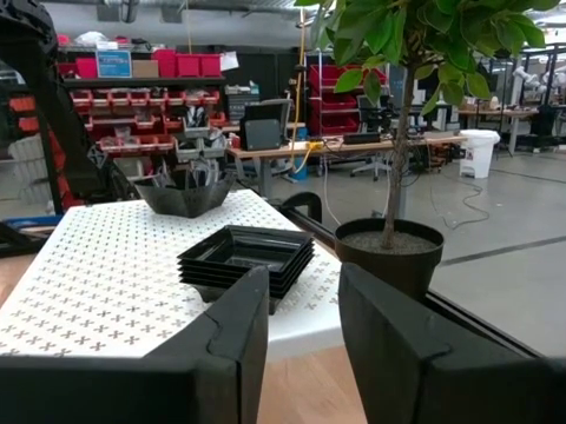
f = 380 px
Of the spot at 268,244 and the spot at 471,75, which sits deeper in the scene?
the spot at 471,75
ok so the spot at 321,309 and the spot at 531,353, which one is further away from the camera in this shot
the spot at 531,353
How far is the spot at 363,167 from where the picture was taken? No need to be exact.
4788 mm
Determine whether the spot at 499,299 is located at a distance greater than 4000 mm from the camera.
no
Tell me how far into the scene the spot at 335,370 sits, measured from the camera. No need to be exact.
367 mm
